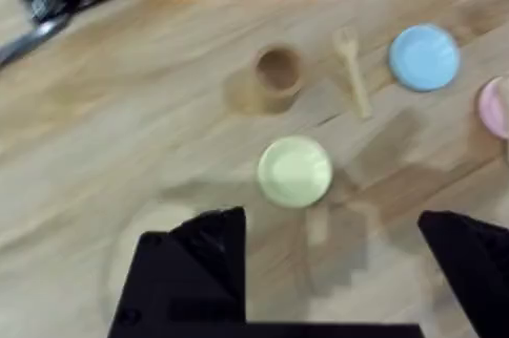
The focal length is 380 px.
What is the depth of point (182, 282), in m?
0.120
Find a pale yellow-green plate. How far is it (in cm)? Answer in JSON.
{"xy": [296, 166], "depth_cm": 42.7}
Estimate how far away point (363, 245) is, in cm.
42.7
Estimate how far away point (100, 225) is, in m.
0.412
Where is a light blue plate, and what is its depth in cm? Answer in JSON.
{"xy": [424, 47], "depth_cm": 45.0}
